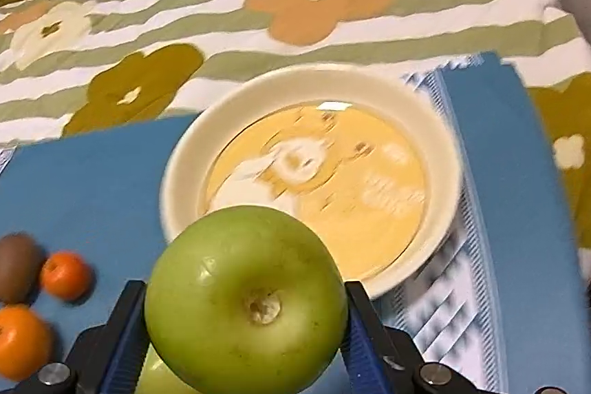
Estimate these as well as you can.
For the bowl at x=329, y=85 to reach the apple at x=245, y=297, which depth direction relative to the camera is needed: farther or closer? Closer
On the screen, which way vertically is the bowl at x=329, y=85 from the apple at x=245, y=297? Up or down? Up
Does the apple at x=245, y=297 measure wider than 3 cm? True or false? True
